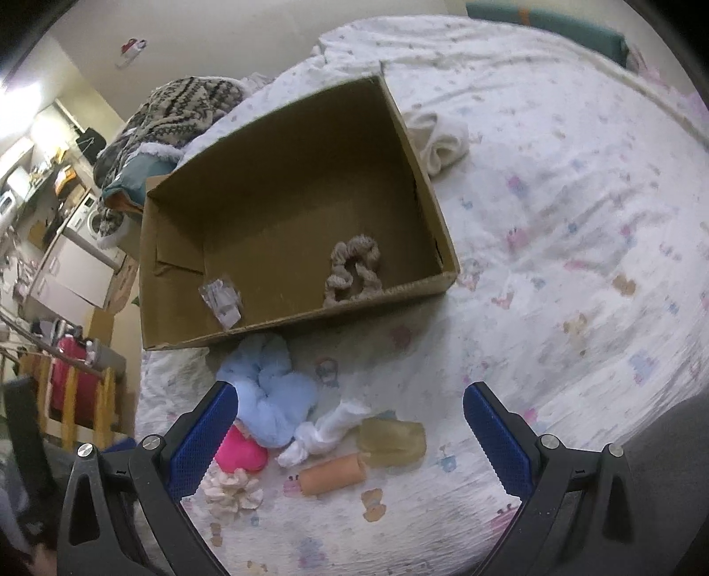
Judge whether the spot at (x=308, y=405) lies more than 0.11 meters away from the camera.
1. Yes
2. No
1.

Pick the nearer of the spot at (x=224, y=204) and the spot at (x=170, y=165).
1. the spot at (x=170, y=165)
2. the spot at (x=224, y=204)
2.

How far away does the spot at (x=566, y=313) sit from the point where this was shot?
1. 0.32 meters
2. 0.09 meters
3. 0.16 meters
3.

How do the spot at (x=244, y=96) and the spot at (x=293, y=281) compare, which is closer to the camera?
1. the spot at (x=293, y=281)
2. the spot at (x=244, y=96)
1.

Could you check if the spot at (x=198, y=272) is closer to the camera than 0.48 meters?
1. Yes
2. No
1.

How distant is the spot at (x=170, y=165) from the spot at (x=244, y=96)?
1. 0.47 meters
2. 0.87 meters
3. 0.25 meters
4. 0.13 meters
1.

